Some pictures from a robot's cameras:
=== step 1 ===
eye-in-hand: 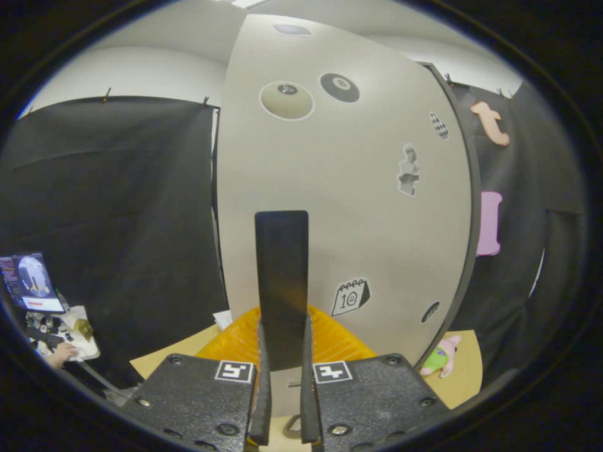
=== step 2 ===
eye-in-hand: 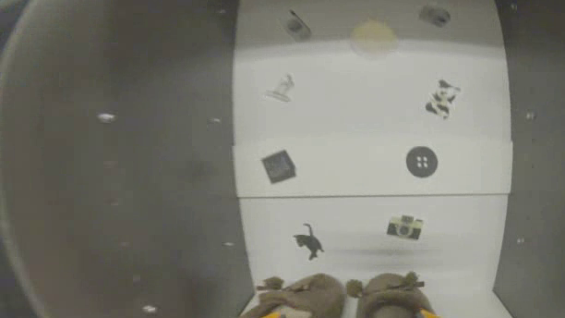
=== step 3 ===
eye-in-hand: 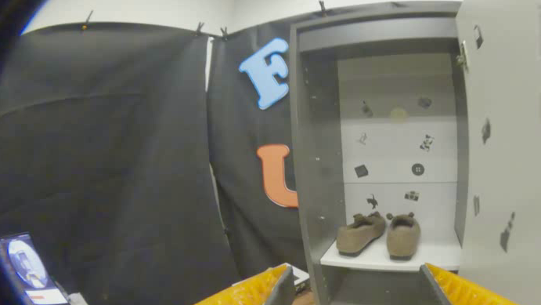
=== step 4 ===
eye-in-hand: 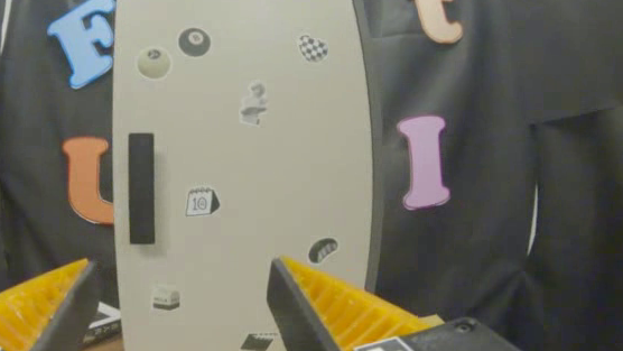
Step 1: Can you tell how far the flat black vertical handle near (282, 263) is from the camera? around 11.2 cm
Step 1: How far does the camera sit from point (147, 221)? around 84.2 cm
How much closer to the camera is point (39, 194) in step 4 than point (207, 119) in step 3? 38.8 cm
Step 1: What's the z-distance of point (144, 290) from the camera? around 82.0 cm
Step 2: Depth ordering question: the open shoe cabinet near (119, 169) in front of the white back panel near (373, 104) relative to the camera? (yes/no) yes
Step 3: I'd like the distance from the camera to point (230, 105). around 127.8 cm
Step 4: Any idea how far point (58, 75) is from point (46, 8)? around 34.8 cm
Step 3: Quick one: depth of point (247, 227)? around 124.0 cm
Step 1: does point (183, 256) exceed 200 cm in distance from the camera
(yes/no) no
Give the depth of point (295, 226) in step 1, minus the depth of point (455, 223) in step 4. -102.2 cm
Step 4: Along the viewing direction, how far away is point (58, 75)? around 97.3 cm
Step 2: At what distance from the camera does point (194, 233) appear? around 28.7 cm
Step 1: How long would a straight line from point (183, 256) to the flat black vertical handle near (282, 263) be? around 109.9 cm
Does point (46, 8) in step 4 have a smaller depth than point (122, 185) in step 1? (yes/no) no
